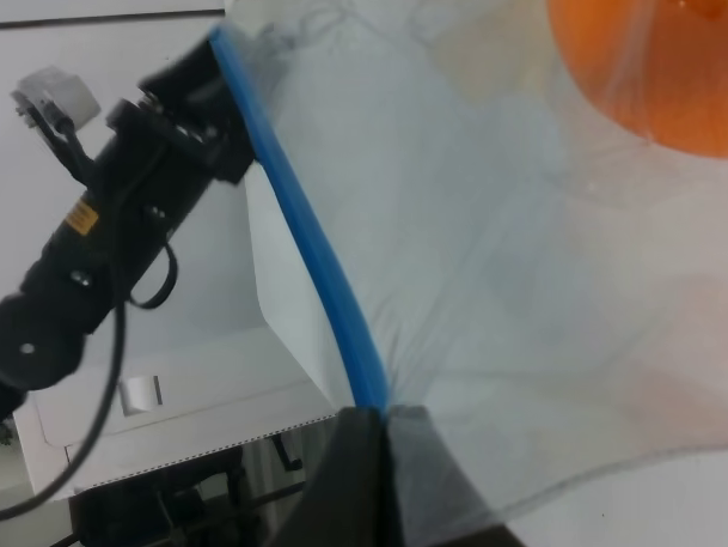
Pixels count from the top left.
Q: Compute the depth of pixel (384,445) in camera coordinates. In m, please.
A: 0.101 metres
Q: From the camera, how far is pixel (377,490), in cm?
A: 9.1 centimetres
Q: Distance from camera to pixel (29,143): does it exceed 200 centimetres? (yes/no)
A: no
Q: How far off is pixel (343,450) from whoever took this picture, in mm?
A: 99 millimetres
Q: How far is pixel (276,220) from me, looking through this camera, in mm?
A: 730 millimetres
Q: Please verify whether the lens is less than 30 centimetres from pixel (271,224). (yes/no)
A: no
